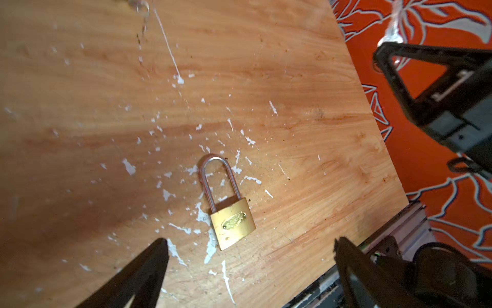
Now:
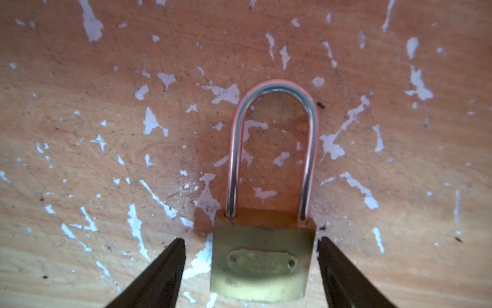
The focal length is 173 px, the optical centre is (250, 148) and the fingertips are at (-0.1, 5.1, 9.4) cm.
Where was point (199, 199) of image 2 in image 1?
[198, 217]
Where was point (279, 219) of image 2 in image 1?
[232, 203]
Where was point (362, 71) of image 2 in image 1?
[233, 143]
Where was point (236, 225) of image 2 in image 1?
[219, 211]
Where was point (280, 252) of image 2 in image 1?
[238, 212]
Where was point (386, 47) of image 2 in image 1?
[236, 134]
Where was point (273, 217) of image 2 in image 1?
[230, 204]
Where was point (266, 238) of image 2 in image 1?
[231, 209]
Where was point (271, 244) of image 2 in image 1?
[234, 211]
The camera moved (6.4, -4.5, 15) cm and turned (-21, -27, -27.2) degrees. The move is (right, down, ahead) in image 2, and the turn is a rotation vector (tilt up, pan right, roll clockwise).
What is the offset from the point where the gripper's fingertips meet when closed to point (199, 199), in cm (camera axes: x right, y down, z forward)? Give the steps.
Same point in image 1: (198, 217)
Lens distortion: small
Corrected for the turn = (198, 217) rotated by (21, 27, 27.2) degrees = (271, 140)
Shift in x = 271 − 199 = 72 px
Pixels from centre = 271 − 250 = 21 px
Depth = (focal length × move right − pixels from centre × move ahead) / shift = (173 × 6.4 − 21 × 15) / 72 = (1107.2 − 315) / 72 = 792.2 / 72 = 11.0 cm
Right of the camera = (x − centre x) × depth / focal length = (199 − 250) × 11.0 / 173 = -3.2 cm
Down from the camera = (y − centre y) × depth / focal length = (199 − 148) × 11.0 / 173 = 3.2 cm
From the fingertips = (right, down, depth) − fingertips = (-3.2, 3.2, 11.0) − (-0.1, 5.1, 9.4) = (-3.1, -1.9, 1.6) cm
Would closing now pinch that exact spot? no
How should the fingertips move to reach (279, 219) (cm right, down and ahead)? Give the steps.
Same point in image 1: (232, 203)
Lens distortion: small
Corrected for the turn = (232, 203) rotated by (21, 27, 27.2) degrees = (305, 145)
Shift in y = 145 − 219 = -74 px
Pixels from centre = 145 − 148 = -3 px
Depth = (focal length × move down − pixels from centre × move ahead) / shift = (173 × (-4.5) − (-3) × 15) / (-74) = (-778.5 − (-45)) / (-74) = -733.5 / (-74) = 9.9 cm
Right of the camera ≈ 1.7 cm
Down from the camera ≈ 3.8 cm
From the fingertips = (right, down, depth) − fingertips = (1.7, 3.8, 9.9) − (-0.1, 5.1, 9.4) = (1.8, -1.3, 0.5) cm
Would closing now pinch that exact spot? maybe
